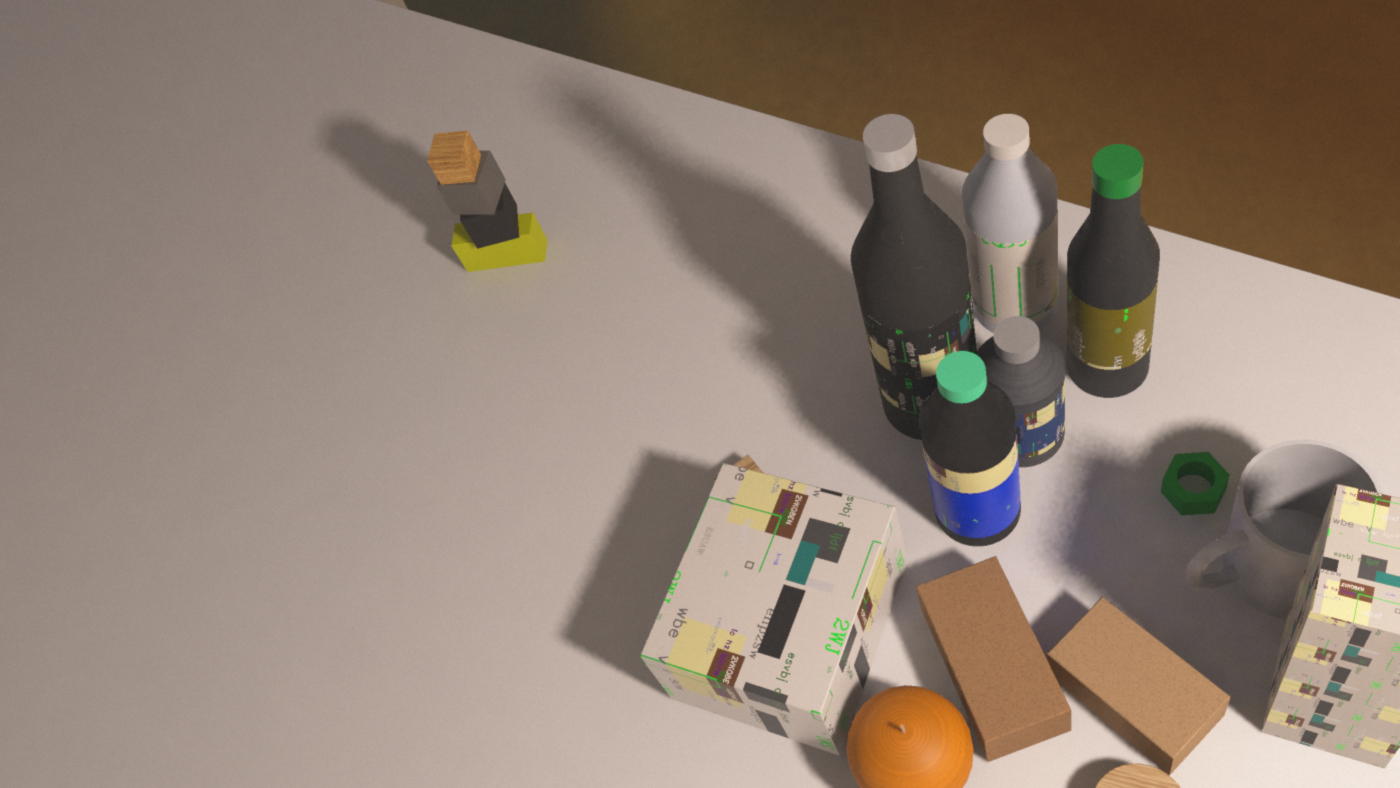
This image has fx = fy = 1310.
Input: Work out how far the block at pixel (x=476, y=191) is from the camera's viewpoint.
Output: 109.1cm
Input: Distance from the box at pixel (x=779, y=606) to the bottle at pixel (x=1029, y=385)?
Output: 22.6cm
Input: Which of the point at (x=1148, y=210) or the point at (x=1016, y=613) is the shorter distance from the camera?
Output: the point at (x=1016, y=613)
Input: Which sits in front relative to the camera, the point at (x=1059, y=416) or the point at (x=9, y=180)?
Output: the point at (x=1059, y=416)
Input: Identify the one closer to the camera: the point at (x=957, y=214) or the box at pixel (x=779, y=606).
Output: the box at pixel (x=779, y=606)
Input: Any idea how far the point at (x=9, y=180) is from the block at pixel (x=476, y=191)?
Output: 66.1cm
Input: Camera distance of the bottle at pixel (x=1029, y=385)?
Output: 88.5cm
